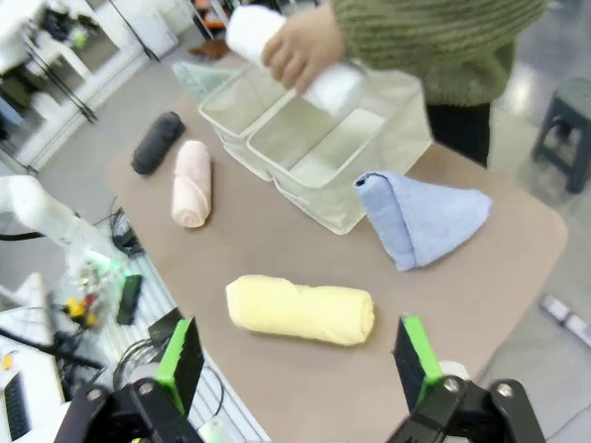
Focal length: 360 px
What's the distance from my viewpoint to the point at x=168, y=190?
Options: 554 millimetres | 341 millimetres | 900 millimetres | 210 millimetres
900 millimetres

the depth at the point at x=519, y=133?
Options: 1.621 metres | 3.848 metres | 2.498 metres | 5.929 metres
1.621 metres

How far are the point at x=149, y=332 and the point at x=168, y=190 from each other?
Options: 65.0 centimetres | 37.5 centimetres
37.5 centimetres

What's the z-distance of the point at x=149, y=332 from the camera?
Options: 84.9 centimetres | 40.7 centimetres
84.9 centimetres

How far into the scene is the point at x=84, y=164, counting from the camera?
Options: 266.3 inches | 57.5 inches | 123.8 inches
123.8 inches

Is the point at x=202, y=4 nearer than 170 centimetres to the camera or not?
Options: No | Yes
No

